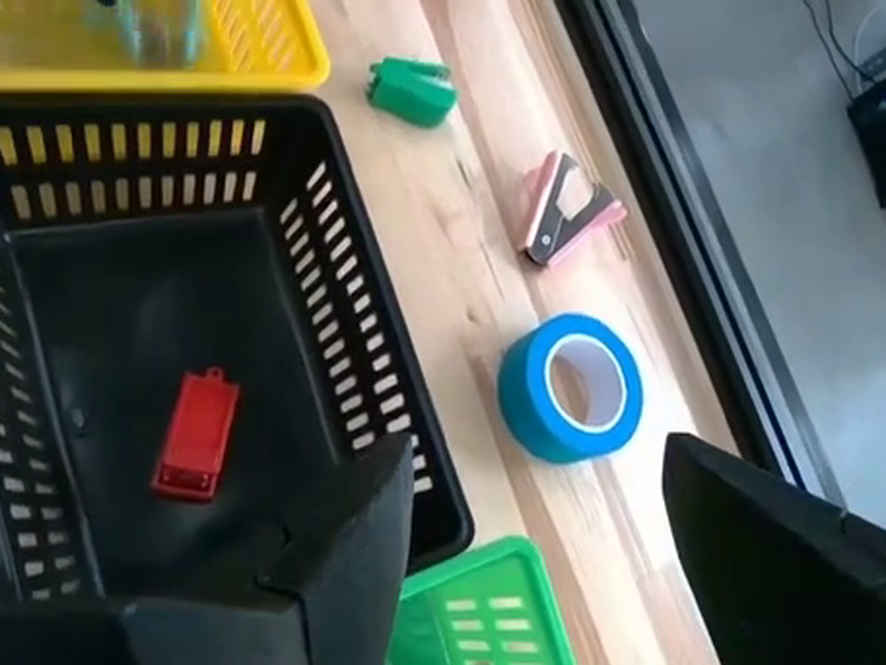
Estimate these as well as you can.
As the camera sees it, on which side, right or left, is the blue tape roll free to be touched without a sideways swipe also catching the red stapler at (x=197, y=432)? right
Turn the photo upside down with a half-turn. Is the pink staple remover then to the right or left of the green stapler at (x=412, y=88)? left
If the robot must leave behind whichever item appears nearer the bottom of the photo, which of the pink staple remover or the red stapler at (x=197, y=432) does it take? the pink staple remover
Which has less clearance from the photo's bottom edge, the red stapler at (x=197, y=432) or the pink staple remover? the red stapler
If the camera were focused on the pink staple remover, would switching to the red stapler at (x=197, y=432) mean focusing farther away? no
Suppose a toss meant for the red stapler at (x=197, y=432) hit the pink staple remover instead. Did it go wide to the left or right of the target, as seen by the camera? right
